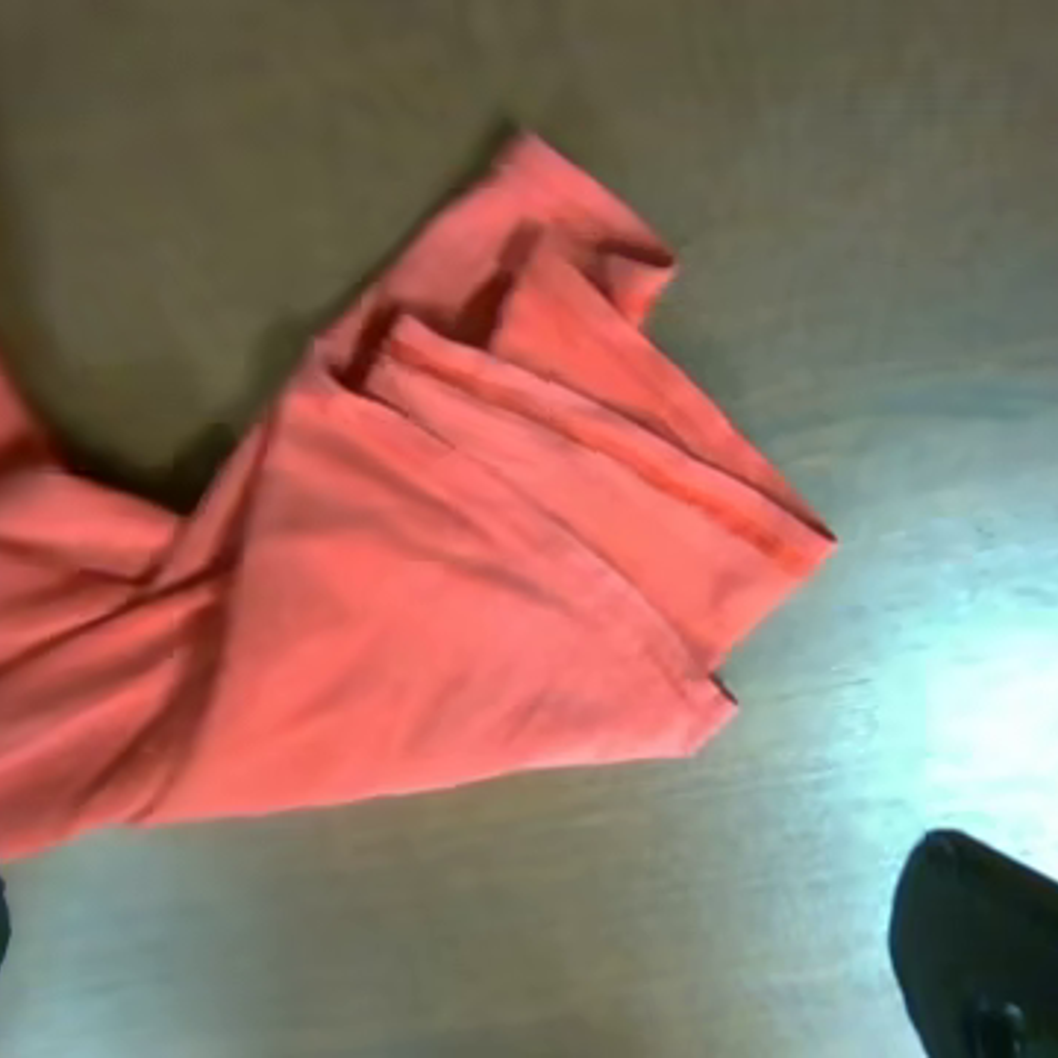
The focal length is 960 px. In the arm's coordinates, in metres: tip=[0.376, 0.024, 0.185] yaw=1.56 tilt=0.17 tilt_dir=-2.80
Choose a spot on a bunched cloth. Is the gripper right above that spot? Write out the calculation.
Bunched cloth: pixel (456, 559)
Where the gripper would land: (488, 474)
Error right in the image ≈ -0.009 m
Error up in the image ≈ -0.026 m
Image right, in the arm's axes = (cos(yaw), sin(yaw)) = (cos(1.56), sin(1.56)) = (0.011, 1.000)
Image up, in the arm's axes = (-sin(yaw), cos(yaw)) = (-1.000, 0.011)
Move = error right * image right + error up * image up = -0.009 * (0.011, 1.000) + (-0.026) * (-1.000, 0.011) = (0.026, -0.009) m
Target = tip + move = (0.376, 0.024) + (0.026, -0.009) = (0.402, 0.015) m
Distance to move = sqrt(0.026^2 + (-0.009)^2) = 0.028 m
Lined up (within 0.02 m)? 0.028 >= 0.02, so no
